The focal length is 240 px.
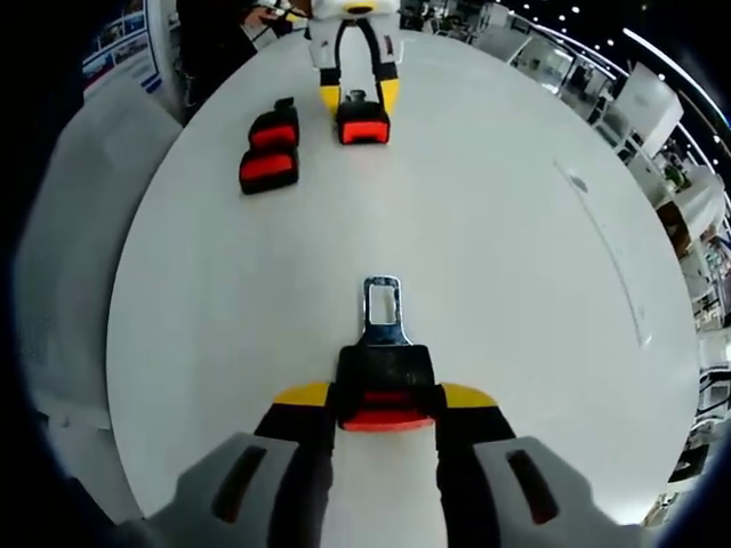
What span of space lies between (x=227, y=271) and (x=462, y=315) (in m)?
0.168

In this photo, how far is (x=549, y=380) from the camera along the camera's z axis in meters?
0.135

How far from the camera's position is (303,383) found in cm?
12.8

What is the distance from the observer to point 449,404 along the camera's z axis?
0.275ft

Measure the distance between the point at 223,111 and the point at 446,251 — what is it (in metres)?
0.402

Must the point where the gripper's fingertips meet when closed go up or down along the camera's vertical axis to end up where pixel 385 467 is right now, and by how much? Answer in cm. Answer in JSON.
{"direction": "down", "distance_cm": 5.0}

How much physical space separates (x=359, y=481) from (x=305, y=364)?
8.1 cm

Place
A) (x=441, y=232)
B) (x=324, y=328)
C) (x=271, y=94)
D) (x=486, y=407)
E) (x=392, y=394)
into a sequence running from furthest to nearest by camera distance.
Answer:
(x=271, y=94)
(x=441, y=232)
(x=324, y=328)
(x=392, y=394)
(x=486, y=407)

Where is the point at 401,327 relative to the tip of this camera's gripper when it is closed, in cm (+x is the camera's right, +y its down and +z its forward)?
(1.2, -3.3, 1.5)

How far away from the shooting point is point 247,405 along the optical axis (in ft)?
0.386

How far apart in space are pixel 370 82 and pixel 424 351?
41.5cm

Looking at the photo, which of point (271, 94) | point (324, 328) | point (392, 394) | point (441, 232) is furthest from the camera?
point (271, 94)

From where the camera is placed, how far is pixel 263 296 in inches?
5.82

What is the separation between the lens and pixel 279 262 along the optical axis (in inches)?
6.26

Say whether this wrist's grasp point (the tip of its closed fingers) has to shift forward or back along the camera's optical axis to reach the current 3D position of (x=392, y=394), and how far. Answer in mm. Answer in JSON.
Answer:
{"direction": "back", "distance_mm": 19}

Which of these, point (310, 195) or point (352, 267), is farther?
point (310, 195)

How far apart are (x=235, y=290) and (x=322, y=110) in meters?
0.252

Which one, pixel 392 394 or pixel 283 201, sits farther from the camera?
pixel 283 201

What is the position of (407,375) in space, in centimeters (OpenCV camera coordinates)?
(1.7, 4.9, 11.3)

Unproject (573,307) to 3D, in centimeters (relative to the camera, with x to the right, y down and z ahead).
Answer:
(18.1, 2.7, 16.2)

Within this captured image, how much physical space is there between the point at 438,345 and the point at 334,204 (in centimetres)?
12.9

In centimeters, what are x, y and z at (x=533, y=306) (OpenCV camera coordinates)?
(12.6, 2.2, 15.9)

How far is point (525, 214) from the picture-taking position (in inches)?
7.89

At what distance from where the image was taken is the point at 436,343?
14.4cm

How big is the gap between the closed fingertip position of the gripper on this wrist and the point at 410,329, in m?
0.041

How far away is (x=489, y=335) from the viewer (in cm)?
14.8

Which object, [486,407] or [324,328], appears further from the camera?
[324,328]
